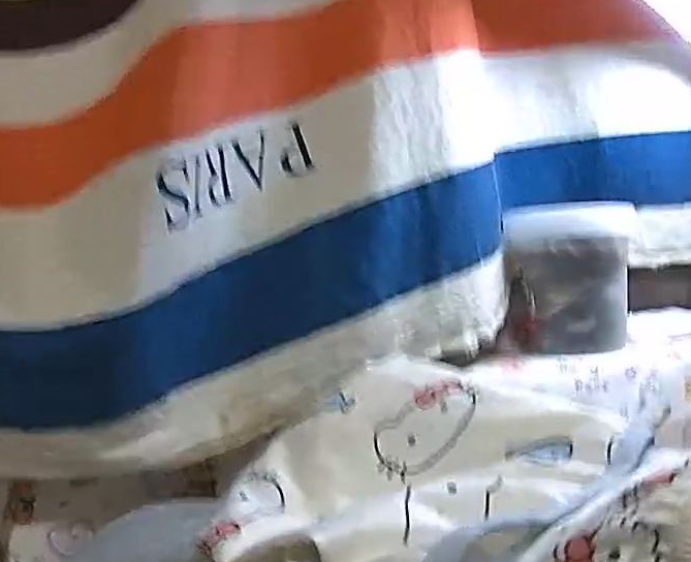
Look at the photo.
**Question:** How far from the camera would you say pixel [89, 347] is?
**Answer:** About 31.3 cm.

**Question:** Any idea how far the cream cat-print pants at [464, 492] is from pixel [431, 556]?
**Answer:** Around 4.3 cm.

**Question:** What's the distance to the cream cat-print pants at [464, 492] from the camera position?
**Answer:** The depth is 20.0 cm.

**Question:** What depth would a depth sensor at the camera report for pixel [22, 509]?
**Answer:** 37.3 cm.

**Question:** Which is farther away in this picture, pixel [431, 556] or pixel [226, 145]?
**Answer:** I think pixel [226, 145].

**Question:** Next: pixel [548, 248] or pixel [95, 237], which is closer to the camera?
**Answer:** Pixel [95, 237] is closer to the camera.

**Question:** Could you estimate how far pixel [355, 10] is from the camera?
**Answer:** It's about 39.5 cm away.

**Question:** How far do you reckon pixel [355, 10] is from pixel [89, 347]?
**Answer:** I'd say 26.8 cm.

